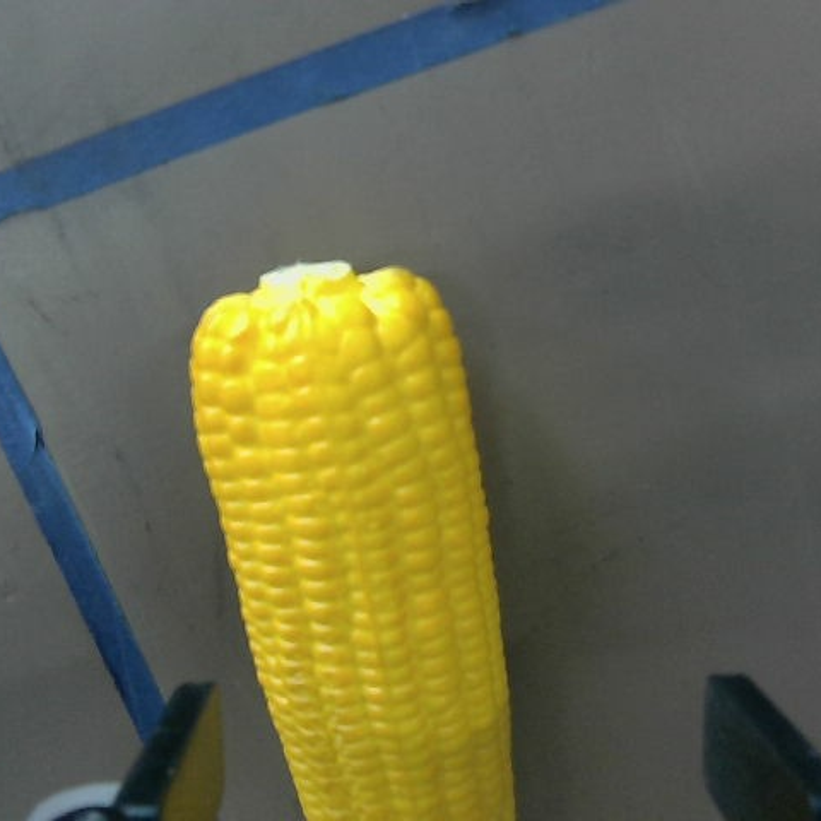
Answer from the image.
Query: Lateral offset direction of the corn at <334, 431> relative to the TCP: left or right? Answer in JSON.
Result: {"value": "left"}
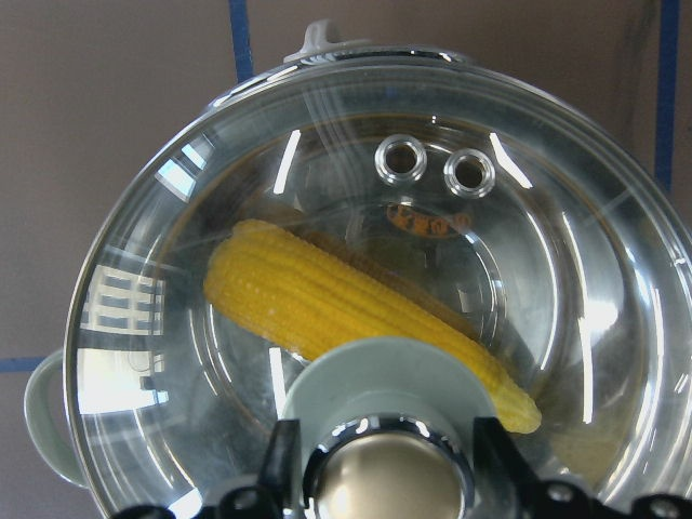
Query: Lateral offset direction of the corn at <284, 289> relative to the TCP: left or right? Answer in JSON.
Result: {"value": "left"}
